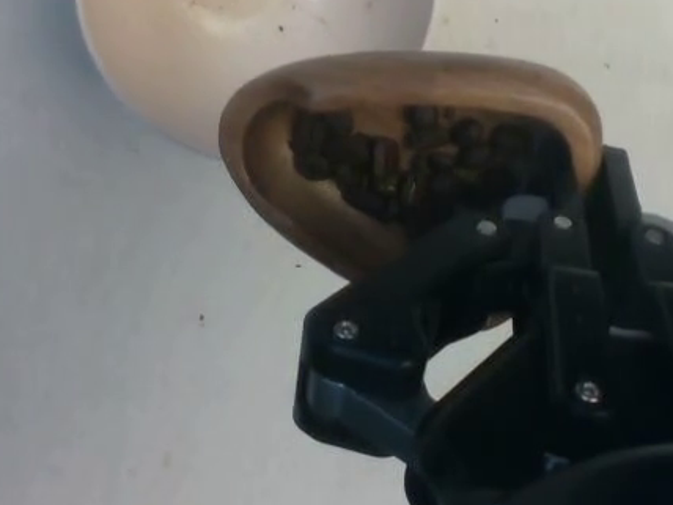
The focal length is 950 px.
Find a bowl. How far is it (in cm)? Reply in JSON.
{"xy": [253, 14], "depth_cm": 37.0}
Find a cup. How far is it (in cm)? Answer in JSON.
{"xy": [411, 148], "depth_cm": 20.7}
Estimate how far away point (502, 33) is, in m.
0.417
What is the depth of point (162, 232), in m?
0.413
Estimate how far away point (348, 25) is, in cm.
37.2
